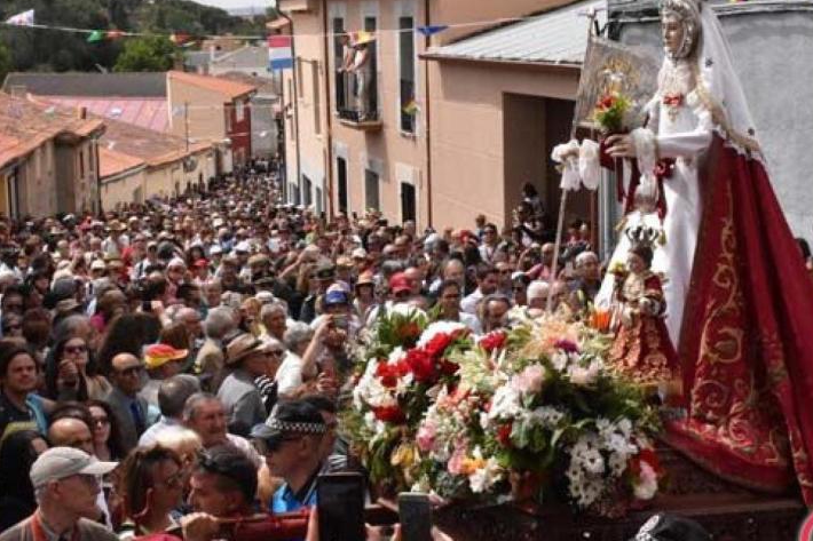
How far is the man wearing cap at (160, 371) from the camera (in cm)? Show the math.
Edges: (157, 343), (157, 406)
Real size: about 34.3 cm
Apparent size = 406 - 343 = 63 px
Focal length: about 1550 px
Distance = focal length * real size / apparent size = 1550 * 34.3 / 63 = 843.9 cm
